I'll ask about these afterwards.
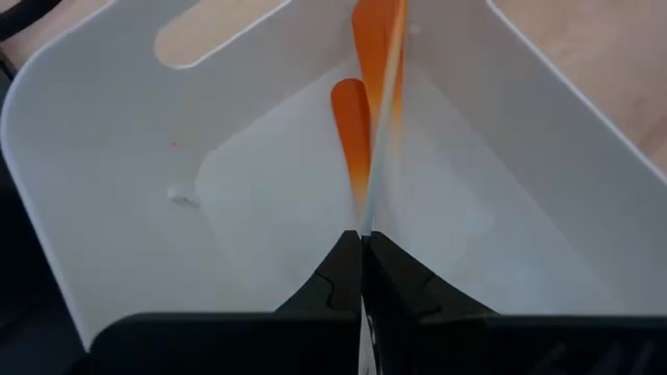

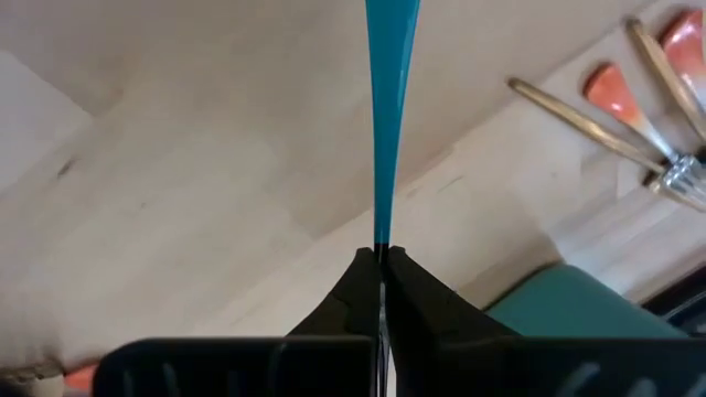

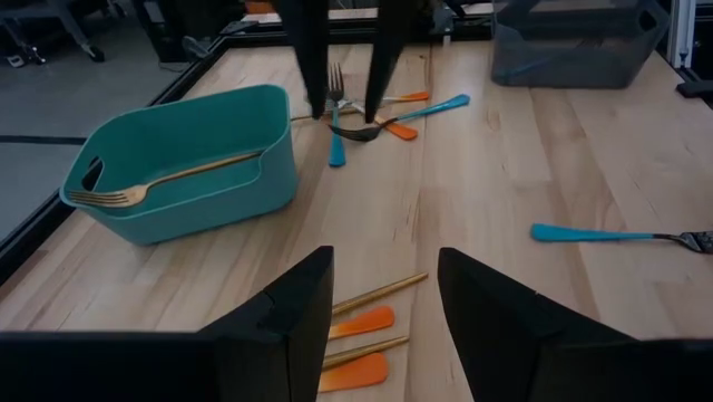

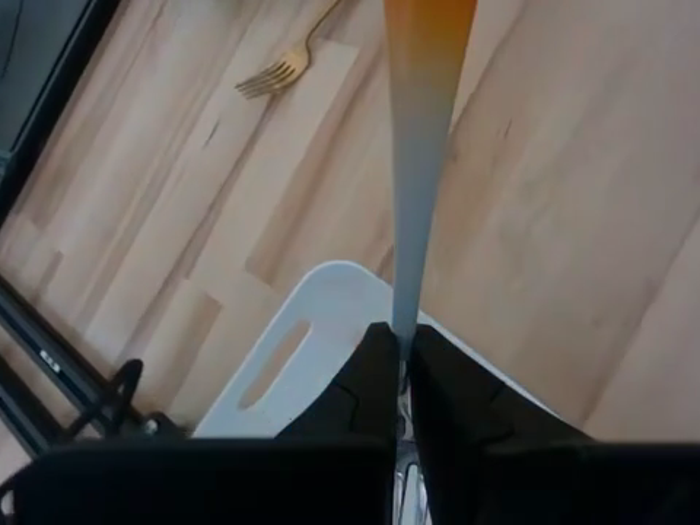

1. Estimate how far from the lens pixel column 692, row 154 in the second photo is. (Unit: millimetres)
From the look of it, pixel column 692, row 154 in the second photo is 235 millimetres from the camera.
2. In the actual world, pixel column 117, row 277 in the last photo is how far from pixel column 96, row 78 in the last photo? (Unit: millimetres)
Pixel column 117, row 277 in the last photo and pixel column 96, row 78 in the last photo sit about 207 millimetres from each other.
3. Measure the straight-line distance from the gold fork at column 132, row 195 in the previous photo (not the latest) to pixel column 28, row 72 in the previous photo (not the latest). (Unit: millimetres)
The distance of the gold fork at column 132, row 195 in the previous photo (not the latest) from pixel column 28, row 72 in the previous photo (not the latest) is about 3960 millimetres.
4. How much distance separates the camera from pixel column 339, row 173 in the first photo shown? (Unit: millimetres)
The distance from the camera to pixel column 339, row 173 in the first photo shown is 156 millimetres.
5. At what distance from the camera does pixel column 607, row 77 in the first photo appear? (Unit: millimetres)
From where the picture was taken, pixel column 607, row 77 in the first photo is about 151 millimetres away.
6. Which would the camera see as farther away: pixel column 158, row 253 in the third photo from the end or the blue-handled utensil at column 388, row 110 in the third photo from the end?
Of the pair pixel column 158, row 253 in the third photo from the end and the blue-handled utensil at column 388, row 110 in the third photo from the end, the one farther out is pixel column 158, row 253 in the third photo from the end.
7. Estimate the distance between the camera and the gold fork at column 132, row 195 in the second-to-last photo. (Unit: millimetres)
From where the picture was taken, the gold fork at column 132, row 195 in the second-to-last photo is about 338 millimetres away.
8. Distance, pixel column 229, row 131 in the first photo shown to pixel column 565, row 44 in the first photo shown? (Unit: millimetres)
From pixel column 229, row 131 in the first photo shown to pixel column 565, row 44 in the first photo shown it is 164 millimetres.
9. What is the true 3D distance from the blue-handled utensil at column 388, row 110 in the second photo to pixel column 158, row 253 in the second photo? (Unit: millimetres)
distance from the blue-handled utensil at column 388, row 110 in the second photo to pixel column 158, row 253 in the second photo is roughly 107 millimetres
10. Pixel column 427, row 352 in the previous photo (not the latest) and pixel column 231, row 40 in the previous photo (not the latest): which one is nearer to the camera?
Comparing how far pixel column 427, row 352 in the previous photo (not the latest) and pixel column 231, row 40 in the previous photo (not the latest) are from the camera, the nearer is pixel column 427, row 352 in the previous photo (not the latest).
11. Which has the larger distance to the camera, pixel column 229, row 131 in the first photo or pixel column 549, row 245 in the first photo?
Of the two, pixel column 229, row 131 in the first photo and pixel column 549, row 245 in the first photo, the farther is pixel column 229, row 131 in the first photo.
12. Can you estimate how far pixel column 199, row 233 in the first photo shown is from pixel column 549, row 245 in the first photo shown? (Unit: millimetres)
Taking depth into account, pixel column 549, row 245 in the first photo shown and pixel column 199, row 233 in the first photo shown are 154 millimetres apart.
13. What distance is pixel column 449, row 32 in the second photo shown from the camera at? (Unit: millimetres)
Seen from the camera, pixel column 449, row 32 in the second photo shown lies at a depth of 124 millimetres.
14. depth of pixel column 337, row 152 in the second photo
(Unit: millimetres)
The camera's distance to pixel column 337, row 152 in the second photo comes out to 139 millimetres.
